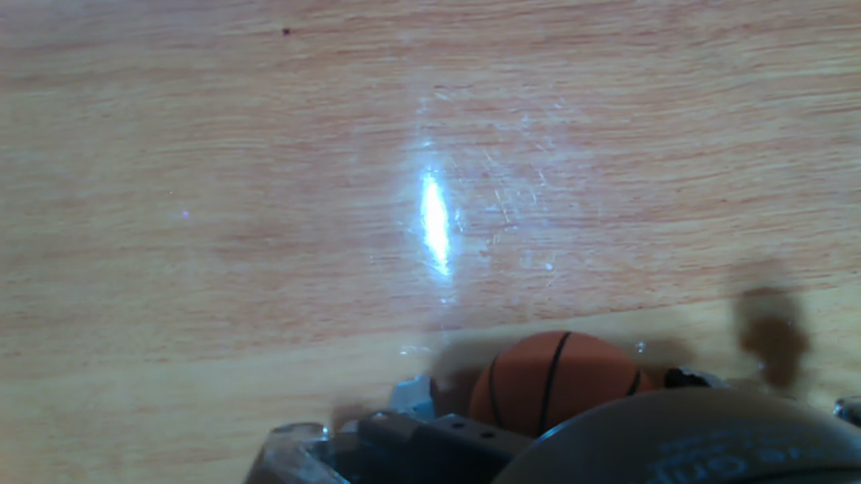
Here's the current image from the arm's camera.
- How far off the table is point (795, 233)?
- 0.000 m.
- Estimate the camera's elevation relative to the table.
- 0.230 m.
